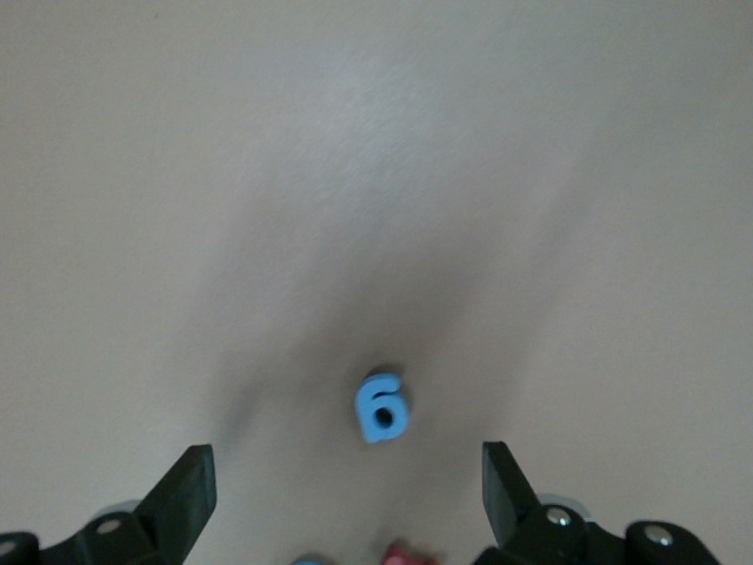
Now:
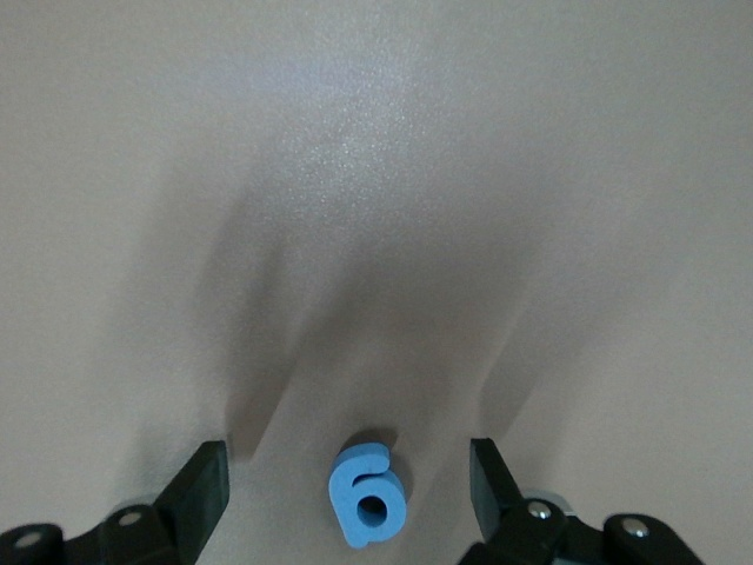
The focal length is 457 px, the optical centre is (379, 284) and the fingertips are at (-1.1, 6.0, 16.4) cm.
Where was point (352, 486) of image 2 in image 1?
[371, 400]
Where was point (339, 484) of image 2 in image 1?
[362, 398]
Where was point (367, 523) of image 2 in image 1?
[380, 426]
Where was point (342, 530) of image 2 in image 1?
[362, 430]
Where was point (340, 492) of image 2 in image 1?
[362, 403]
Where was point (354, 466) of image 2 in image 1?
[374, 386]
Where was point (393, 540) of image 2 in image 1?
[396, 439]
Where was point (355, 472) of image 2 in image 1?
[375, 390]
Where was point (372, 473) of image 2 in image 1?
[386, 392]
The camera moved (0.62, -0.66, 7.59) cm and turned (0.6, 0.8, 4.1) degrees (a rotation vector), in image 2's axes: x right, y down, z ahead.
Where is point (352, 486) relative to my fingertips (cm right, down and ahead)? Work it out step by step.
Match in image 1: (371, 400)
Lens distortion: small
Corrected for the turn = (371, 400) rotated by (-0.6, -0.8, -4.1) degrees = (373, 406)
Disparity in y = 406 − 486 = -80 px
Pixels from centre = 406 − 284 = 122 px
Depth = (focal length × move down − pixels from centre × move ahead) / disparity = (457 × (-0.66) − 122 × 7.59) / (-80) = (-301.62 − 925.98) / (-80) = -1227.6 / (-80) = 15.3 cm
Right of the camera = (x − centre x) × depth / focal length = (352 − 379) × 15.3 / 457 = -0.9 cm
Down from the camera = (y − centre y) × depth / focal length = (486 − 284) × 15.3 / 457 = 6.8 cm
Offset = (right, down, depth) − fingertips = (-0.9, 6.8, 15.3) − (-1.1, 6.0, 16.4) = (0.2, 0.8, -1.1) cm
Between the fingers? yes
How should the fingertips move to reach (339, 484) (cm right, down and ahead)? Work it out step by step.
Match in image 1: (362, 398)
Lens distortion: small
Corrected for the turn = (362, 398) rotated by (-0.6, -0.8, -4.1) degrees = (364, 404)
Disparity in y = 404 − 484 = -80 px
Pixels from centre = 404 − 284 = 120 px
Depth = (focal length × move down − pixels from centre × move ahead) / disparity = (457 × (-0.66) − 120 × 7.59) / (-80) = (-301.62 − 910.8) / (-80) = -1212.42 / (-80) = 15.2 cm
Right of the camera = (x − centre x) × depth / focal length = (339 − 379) × 15.2 / 457 = -1.3 cm
Down from the camera = (y − centre y) × depth / focal length = (484 − 284) × 15.2 / 457 = 6.7 cm
Offset = (right, down, depth) − fingertips = (-1.3, 6.7, 15.2) − (-1.1, 6.0, 16.4) = (-0.2, 0.7, -1.2) cm
Between the fingers? yes
